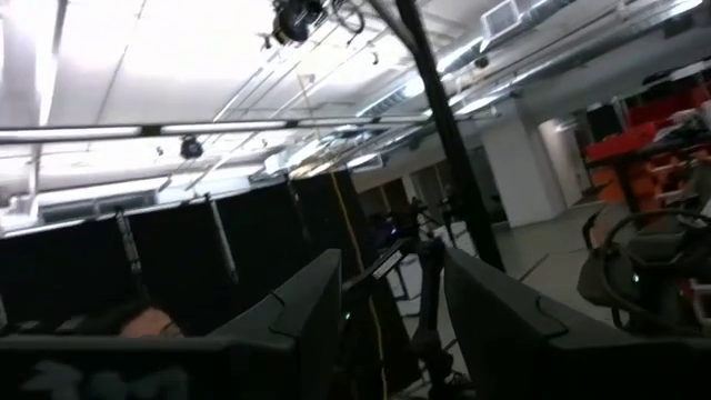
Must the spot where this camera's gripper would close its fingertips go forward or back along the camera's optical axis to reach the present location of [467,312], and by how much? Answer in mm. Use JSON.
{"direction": "back", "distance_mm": 23}

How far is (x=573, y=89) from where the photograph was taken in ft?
16.003

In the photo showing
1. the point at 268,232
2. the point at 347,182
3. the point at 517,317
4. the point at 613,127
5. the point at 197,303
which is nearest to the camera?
the point at 517,317

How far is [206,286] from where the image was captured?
217.7 cm

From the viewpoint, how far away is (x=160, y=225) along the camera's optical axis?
2099mm

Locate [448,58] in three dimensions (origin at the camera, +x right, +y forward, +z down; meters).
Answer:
(1.145, 4.448, -1.798)

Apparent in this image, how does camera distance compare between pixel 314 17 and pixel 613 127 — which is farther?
pixel 613 127

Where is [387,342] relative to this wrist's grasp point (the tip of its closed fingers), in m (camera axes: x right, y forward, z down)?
(0.229, 2.696, 1.092)

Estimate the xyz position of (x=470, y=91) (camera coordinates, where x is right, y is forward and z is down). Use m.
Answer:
(1.650, 5.159, -1.600)

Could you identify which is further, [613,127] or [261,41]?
[613,127]

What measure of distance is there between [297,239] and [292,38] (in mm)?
1632

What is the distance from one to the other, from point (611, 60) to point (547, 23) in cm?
131.1

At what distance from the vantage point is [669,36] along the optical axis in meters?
4.239

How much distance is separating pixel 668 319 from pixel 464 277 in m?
0.466

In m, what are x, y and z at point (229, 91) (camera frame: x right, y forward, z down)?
(-1.326, 3.698, -1.148)

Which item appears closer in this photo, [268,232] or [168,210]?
[168,210]

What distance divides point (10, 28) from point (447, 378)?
3081mm

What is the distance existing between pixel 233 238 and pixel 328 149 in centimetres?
286.8

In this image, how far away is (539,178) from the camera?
5.423 metres

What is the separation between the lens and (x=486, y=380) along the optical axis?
7.8 cm

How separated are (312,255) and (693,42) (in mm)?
5045

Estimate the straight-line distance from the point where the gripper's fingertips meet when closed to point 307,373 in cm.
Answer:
5.0

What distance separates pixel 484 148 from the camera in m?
5.819

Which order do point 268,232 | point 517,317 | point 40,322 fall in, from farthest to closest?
point 268,232, point 40,322, point 517,317

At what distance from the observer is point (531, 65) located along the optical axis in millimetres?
4714

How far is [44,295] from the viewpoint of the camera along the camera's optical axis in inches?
67.20

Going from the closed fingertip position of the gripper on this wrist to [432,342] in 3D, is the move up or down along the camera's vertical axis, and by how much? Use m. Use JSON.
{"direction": "down", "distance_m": 0.328}
